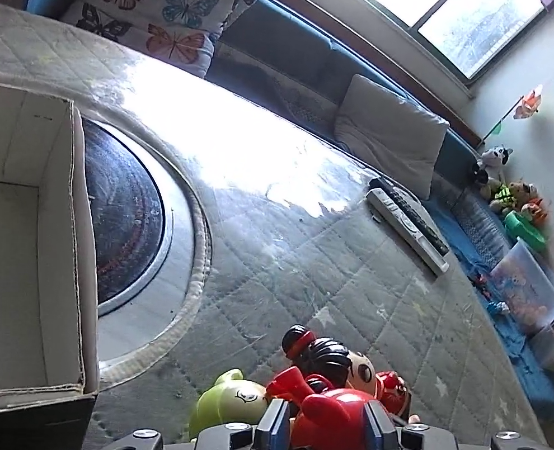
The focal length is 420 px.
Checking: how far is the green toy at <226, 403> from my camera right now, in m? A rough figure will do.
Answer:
Somewhere near 0.17 m.
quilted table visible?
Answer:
yes
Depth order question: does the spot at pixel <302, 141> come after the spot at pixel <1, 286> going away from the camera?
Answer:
yes
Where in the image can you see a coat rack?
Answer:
The camera can't see the coat rack from here.
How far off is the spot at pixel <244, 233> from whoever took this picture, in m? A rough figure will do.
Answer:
The camera is 0.36 m from the spot at pixel <244, 233>.
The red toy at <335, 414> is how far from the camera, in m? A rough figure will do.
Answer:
Roughly 0.15 m from the viewpoint.
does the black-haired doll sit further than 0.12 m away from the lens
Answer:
yes
